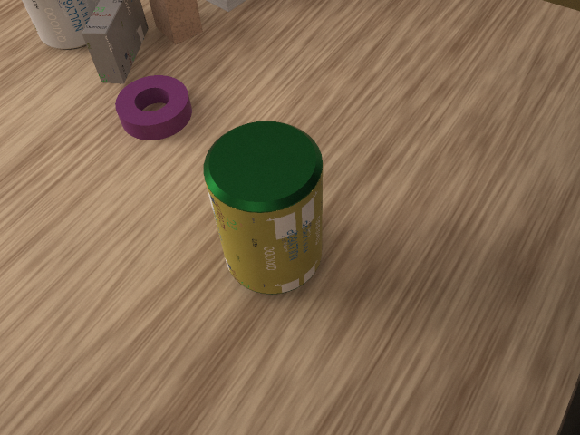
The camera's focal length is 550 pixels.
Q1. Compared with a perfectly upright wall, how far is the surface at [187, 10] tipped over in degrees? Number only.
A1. 0

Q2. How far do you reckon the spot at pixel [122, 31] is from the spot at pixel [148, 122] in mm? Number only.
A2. 114

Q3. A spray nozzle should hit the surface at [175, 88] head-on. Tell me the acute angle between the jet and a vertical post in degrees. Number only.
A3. 0

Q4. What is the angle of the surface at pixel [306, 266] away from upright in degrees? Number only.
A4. 0

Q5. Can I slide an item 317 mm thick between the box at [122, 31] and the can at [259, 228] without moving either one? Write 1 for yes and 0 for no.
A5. 0

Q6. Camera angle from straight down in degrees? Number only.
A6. 36

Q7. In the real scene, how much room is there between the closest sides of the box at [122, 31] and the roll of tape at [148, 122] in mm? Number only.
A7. 25

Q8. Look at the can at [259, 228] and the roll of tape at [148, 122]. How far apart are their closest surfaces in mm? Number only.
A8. 124

